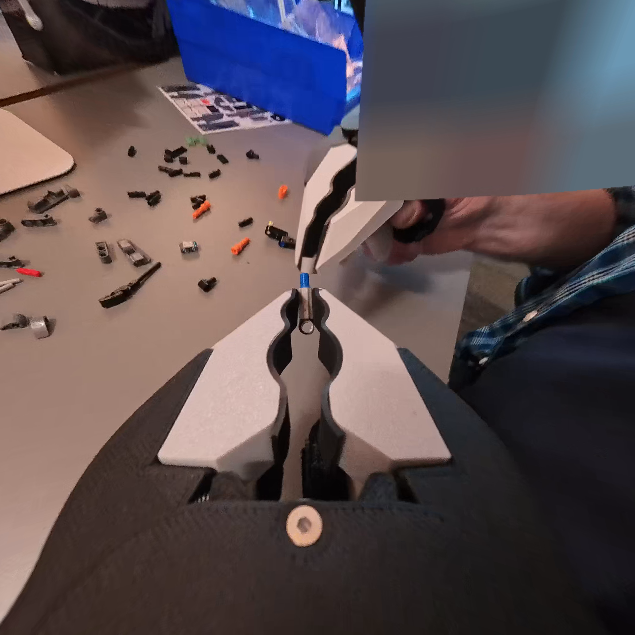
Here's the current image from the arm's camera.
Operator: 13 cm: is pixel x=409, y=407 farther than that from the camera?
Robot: no
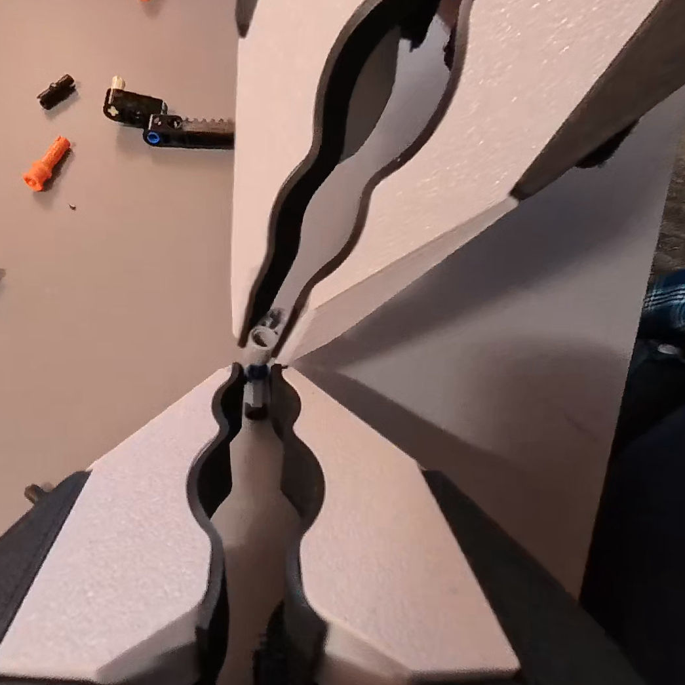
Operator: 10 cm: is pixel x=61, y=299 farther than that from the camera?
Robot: yes
